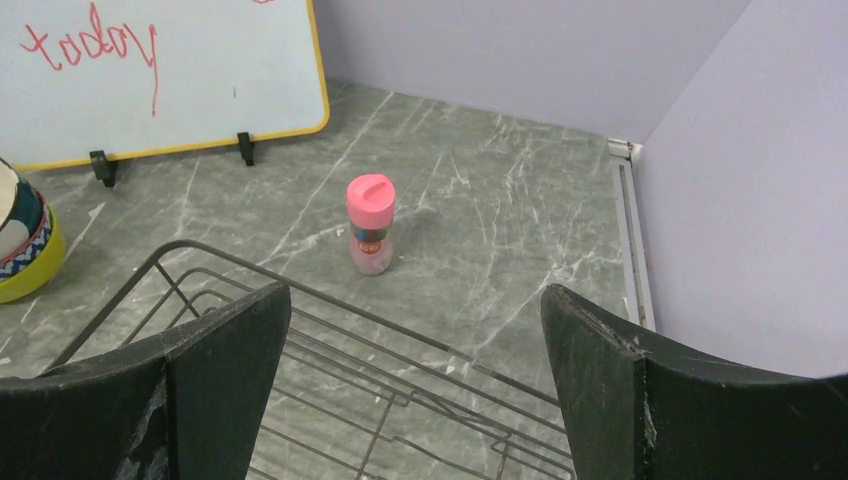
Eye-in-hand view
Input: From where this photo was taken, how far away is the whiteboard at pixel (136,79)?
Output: I'd estimate 46 cm.
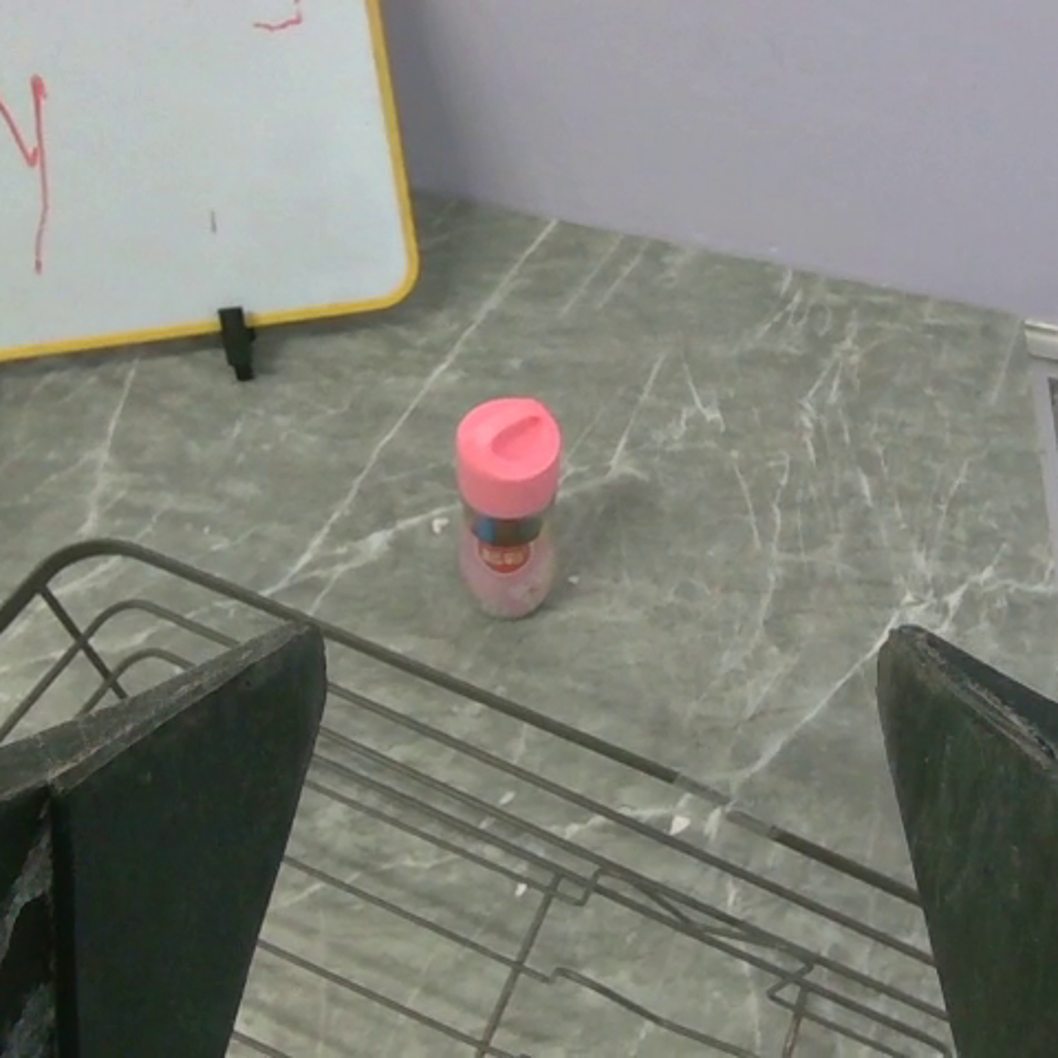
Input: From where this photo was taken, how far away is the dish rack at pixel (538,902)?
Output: I'd estimate 41 cm.
